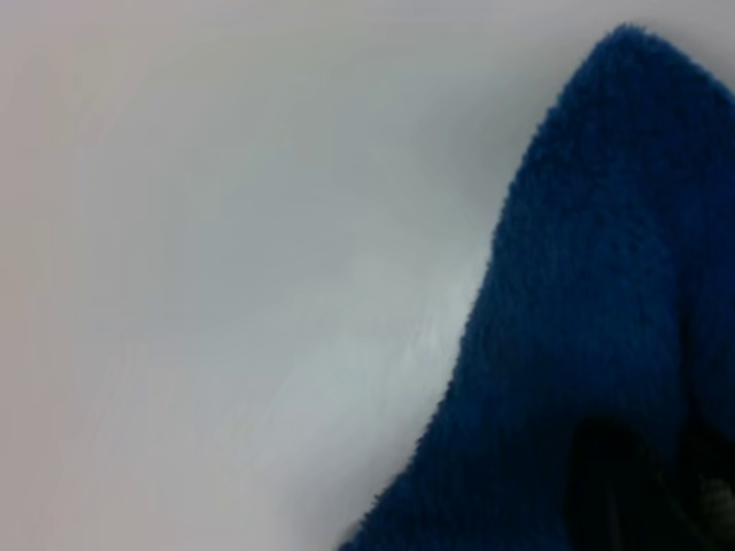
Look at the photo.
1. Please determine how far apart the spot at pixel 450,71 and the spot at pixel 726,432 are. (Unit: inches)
3.1 in.
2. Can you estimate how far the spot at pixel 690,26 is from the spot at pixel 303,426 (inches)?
4.1 in.
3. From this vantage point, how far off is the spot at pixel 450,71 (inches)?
5.1 in.
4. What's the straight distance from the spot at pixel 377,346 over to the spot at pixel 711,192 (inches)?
2.6 in.
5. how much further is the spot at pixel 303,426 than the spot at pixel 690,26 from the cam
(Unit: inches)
0.8 in.
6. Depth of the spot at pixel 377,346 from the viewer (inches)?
5.4 in.
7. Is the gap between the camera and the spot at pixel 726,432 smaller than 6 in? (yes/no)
Yes.
